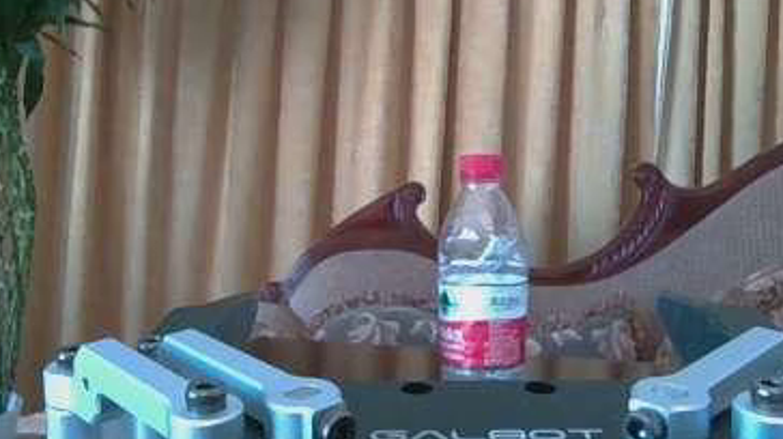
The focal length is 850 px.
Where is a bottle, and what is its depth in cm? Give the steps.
Pixel: (482, 252)
Endpoints: (439, 266), (528, 266)
Span in pixels = 528 - 439 = 89 px
True span: about 6.2 cm
Depth = focal length * true span / span in pixels = 850 * 6.2 / 89 = 59.2 cm
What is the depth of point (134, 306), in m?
2.560
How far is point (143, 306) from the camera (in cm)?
254.3
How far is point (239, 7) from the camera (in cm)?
260.5
